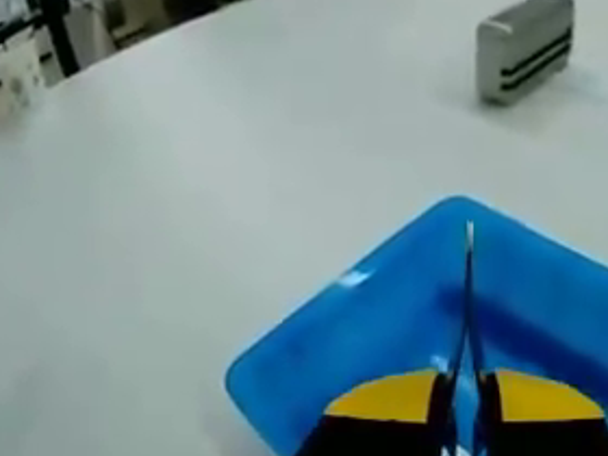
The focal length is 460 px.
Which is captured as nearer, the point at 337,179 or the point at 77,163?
the point at 337,179

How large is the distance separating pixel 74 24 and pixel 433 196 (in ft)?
6.20

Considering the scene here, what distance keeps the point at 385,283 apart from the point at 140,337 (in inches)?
5.62

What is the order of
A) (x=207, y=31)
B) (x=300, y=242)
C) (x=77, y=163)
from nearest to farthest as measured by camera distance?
(x=300, y=242) → (x=77, y=163) → (x=207, y=31)

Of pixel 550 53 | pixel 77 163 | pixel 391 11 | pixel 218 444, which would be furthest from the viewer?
pixel 391 11

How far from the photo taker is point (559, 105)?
12.16 inches

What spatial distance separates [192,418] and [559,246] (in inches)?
6.93

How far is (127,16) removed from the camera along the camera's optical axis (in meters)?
3.45

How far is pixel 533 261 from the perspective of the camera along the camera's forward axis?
6.34 inches

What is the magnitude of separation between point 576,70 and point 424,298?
297 millimetres

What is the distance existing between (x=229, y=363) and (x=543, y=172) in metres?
0.22

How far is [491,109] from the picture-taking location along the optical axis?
1.055ft

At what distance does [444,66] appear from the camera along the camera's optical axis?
391mm

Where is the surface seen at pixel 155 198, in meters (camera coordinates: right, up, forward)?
(-0.111, 0.017, 0.327)

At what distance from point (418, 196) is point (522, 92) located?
0.14 meters

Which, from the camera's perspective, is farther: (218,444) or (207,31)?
(207,31)

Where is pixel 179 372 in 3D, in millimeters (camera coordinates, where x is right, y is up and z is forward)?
(-66, -71, 217)

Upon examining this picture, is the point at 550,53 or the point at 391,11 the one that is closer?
the point at 550,53

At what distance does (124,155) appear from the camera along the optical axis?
15.15 inches

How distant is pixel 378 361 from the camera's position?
7.58 inches

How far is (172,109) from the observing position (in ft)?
1.42

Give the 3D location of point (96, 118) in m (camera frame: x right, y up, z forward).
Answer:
(-0.236, 0.105, 0.463)

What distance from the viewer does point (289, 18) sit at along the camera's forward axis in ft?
1.91
